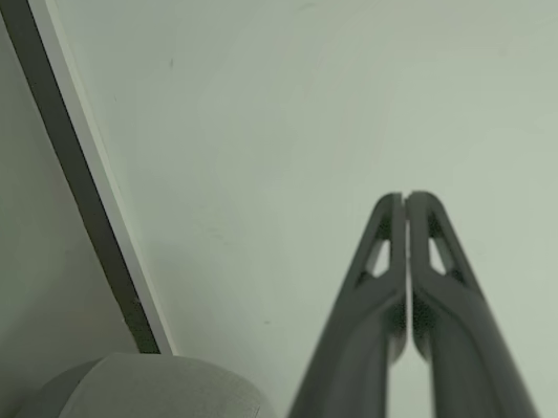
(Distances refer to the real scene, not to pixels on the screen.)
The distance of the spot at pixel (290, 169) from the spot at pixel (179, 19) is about 24.2 cm.
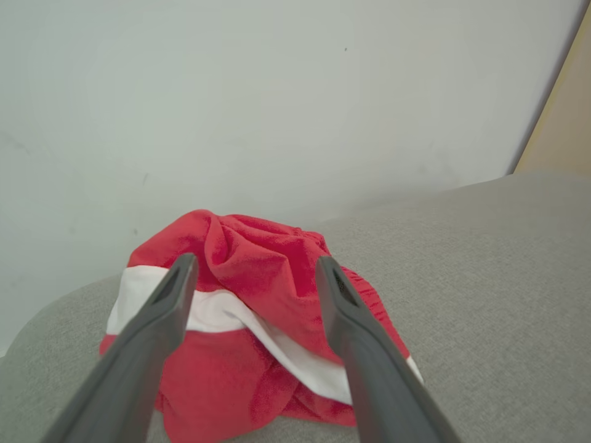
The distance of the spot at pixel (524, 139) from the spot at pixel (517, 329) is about 95.3 cm.
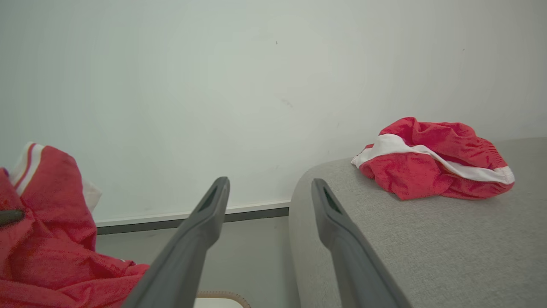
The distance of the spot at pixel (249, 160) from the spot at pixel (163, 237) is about 44.8 cm.
